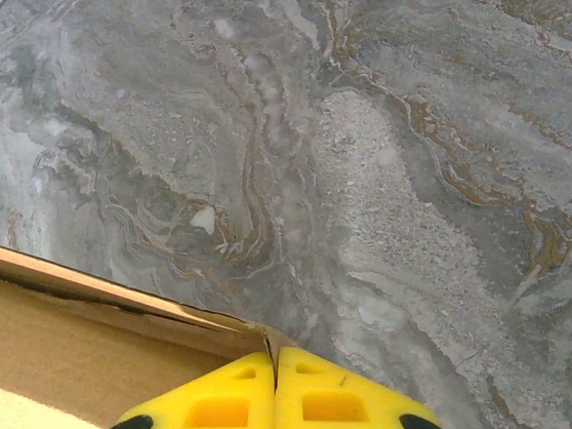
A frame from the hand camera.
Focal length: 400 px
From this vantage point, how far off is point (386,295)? 21.1 centimeters
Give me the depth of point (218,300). 24.8 centimeters
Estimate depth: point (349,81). 27.3 centimeters
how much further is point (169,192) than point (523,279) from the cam 10.8 centimeters
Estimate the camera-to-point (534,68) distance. 22.8 centimeters
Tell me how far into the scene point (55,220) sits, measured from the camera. 33.8 centimeters
